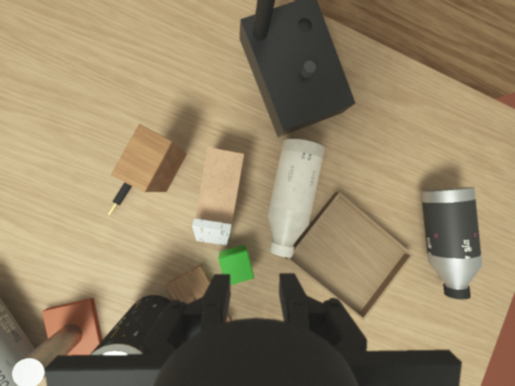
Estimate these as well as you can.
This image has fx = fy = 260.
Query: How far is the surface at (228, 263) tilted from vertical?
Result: roughly 90°
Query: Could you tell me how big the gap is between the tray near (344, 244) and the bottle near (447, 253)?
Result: roughly 0.8 inches
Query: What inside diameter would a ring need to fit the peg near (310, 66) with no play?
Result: roughly 0.6 inches
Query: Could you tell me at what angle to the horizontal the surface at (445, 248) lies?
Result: roughly 56°
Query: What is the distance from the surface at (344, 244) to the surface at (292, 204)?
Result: roughly 4.7 inches
